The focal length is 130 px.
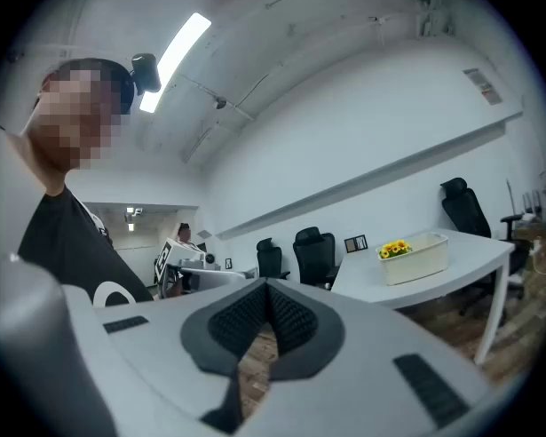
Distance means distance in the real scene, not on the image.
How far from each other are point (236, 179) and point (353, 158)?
1643 mm

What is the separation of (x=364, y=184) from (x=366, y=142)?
42.7 centimetres

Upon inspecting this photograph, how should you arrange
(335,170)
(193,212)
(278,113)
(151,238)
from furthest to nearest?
(151,238), (193,212), (278,113), (335,170)

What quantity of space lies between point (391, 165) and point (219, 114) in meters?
2.283

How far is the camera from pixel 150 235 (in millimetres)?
3539

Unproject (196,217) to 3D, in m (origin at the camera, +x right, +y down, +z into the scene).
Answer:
(-1.514, -0.022, 2.453)

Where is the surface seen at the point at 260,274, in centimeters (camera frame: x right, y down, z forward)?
(-17.5, 78.6, 181.8)

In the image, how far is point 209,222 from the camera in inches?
95.12

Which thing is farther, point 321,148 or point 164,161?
point 164,161

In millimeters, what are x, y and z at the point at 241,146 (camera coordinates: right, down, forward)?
(-496, -1154, 1953)

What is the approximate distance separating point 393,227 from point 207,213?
9.283 ft

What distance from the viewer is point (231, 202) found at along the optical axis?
212.0cm

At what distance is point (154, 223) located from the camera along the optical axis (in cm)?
370.2

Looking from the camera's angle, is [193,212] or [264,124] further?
[193,212]

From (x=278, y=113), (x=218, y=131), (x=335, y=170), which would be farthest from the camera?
(x=218, y=131)

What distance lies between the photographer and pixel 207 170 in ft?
8.261

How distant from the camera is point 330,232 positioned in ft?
4.760

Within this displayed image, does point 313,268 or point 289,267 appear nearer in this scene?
point 313,268

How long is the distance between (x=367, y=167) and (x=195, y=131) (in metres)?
2.541

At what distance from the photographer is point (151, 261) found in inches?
131.04

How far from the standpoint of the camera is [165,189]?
1859mm

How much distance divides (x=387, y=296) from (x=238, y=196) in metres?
2.016

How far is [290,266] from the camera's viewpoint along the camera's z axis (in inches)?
68.42
